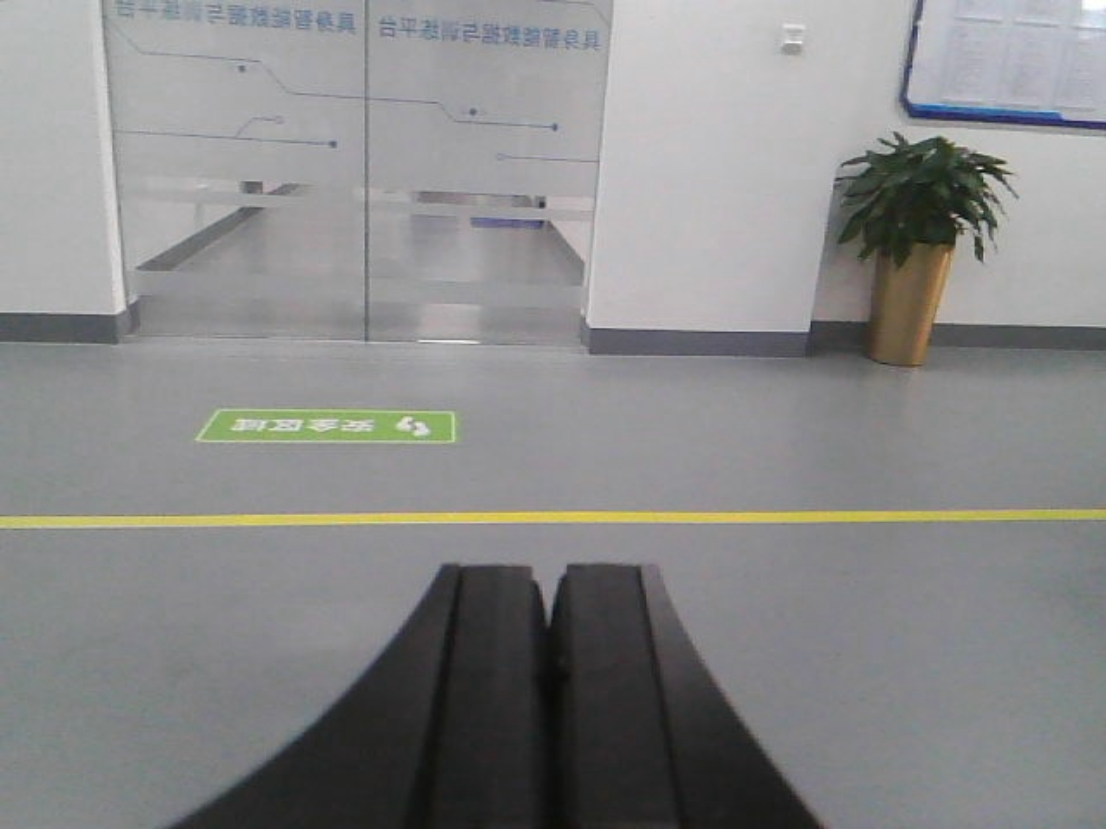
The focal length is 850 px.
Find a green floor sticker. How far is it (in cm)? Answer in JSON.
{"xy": [325, 425], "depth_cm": 264.8}
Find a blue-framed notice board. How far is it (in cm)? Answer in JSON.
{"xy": [1011, 61], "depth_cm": 363.3}
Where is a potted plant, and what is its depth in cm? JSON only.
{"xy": [916, 240], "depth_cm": 343.7}
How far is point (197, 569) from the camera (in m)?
1.845
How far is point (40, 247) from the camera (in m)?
3.173
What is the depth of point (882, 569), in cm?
200.6
